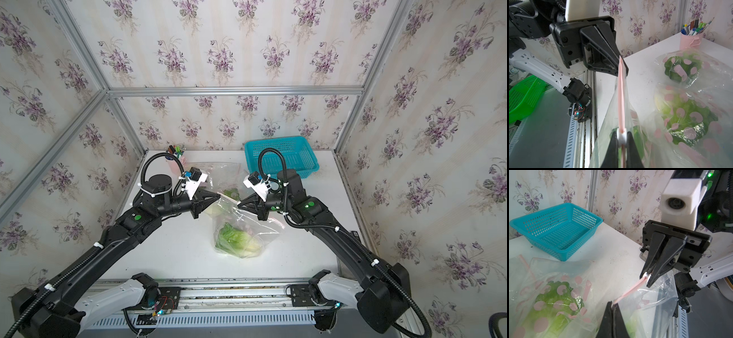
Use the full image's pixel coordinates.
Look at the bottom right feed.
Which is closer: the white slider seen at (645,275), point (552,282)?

The closer one is the white slider seen at (645,275).

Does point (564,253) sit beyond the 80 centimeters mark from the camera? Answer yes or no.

No

